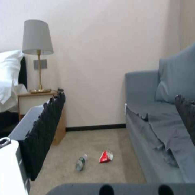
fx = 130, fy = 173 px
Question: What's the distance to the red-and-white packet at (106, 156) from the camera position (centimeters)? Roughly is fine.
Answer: Approximately 115 cm

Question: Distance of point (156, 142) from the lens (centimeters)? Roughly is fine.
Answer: Approximately 57 cm

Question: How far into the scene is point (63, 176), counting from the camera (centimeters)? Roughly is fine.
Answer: Approximately 99 cm

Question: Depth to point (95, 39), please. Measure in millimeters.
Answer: Approximately 1787 mm

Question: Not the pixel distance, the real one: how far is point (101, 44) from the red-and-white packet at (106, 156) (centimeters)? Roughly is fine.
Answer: Approximately 112 cm

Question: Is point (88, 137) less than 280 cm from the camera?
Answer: Yes

